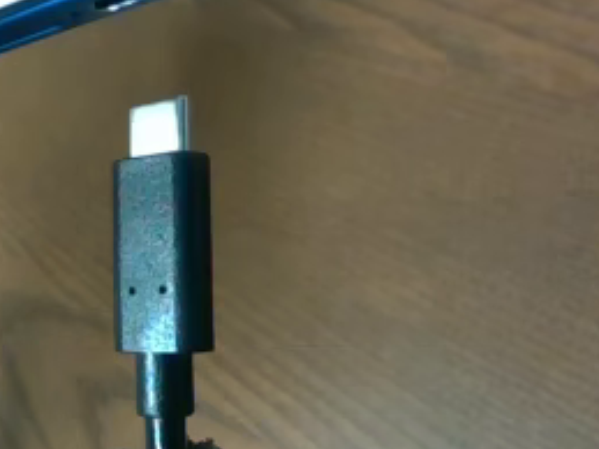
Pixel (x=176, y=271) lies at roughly 3.5 in from the camera.
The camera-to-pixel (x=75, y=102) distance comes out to 17.7 in.
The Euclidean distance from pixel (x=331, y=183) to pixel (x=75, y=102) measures 7.4 in.
